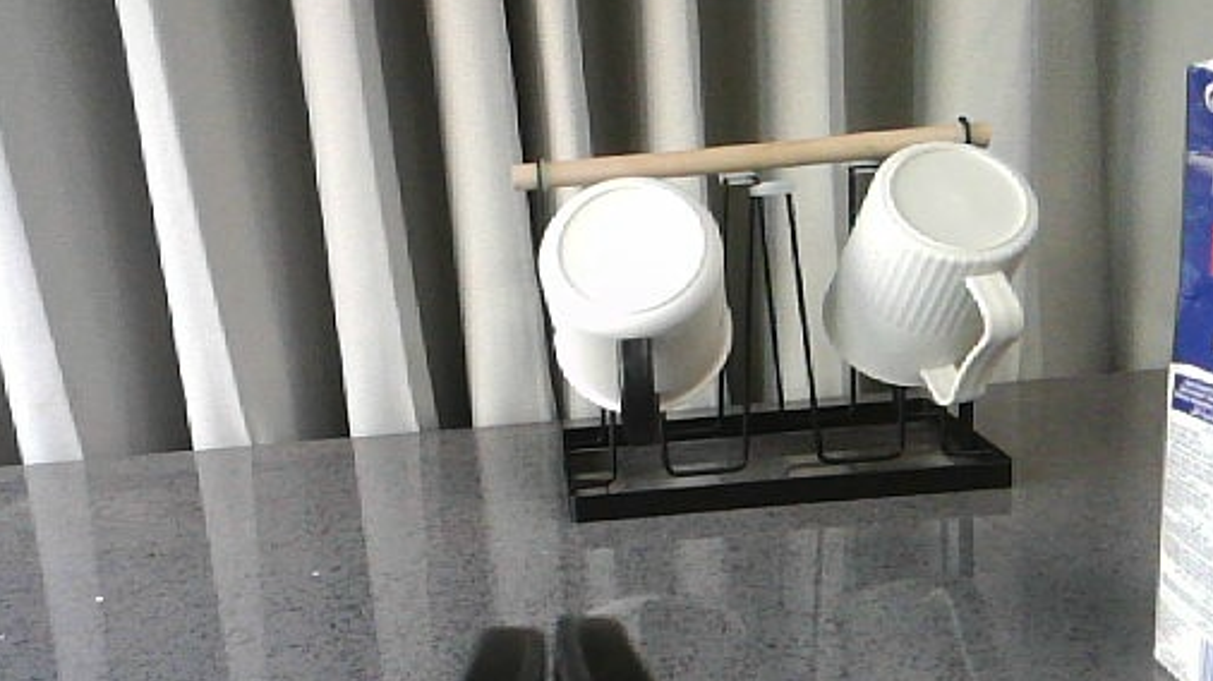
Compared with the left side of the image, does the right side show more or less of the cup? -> more
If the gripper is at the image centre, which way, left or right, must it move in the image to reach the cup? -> right
